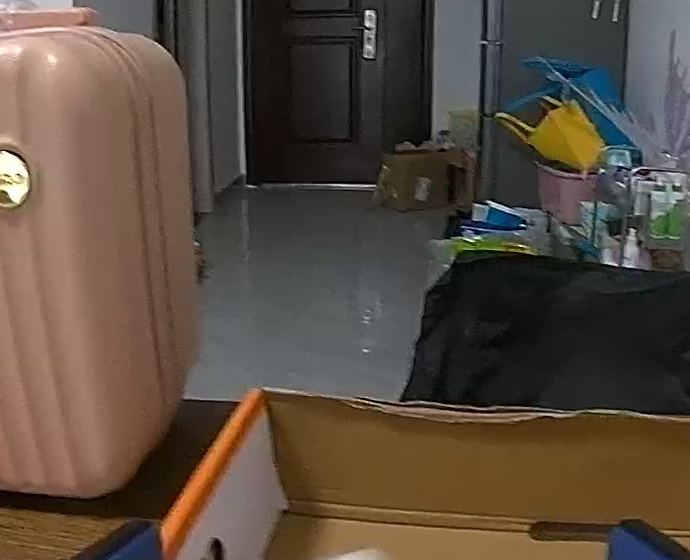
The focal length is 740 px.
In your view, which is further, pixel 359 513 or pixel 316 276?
pixel 316 276

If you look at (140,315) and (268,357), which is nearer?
(140,315)

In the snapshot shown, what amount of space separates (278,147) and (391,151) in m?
0.722

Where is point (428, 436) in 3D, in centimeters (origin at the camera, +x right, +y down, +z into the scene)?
(3.8, 7.1, 33.0)

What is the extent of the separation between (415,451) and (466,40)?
4.335 m

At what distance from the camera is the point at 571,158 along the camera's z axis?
92.96 inches

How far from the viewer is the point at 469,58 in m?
4.358

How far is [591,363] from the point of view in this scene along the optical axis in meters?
1.067

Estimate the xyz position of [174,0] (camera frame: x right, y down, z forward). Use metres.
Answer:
(-0.871, -1.427, 3.508)

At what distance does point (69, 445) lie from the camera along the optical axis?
1.090 feet

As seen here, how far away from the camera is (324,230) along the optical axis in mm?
3747

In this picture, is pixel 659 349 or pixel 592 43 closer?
pixel 659 349

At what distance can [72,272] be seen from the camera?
0.304 metres

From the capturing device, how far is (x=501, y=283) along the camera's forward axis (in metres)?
1.114

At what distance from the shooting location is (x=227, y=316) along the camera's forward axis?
105.96 inches

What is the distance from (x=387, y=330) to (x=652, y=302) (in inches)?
62.18

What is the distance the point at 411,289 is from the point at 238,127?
211.1 cm
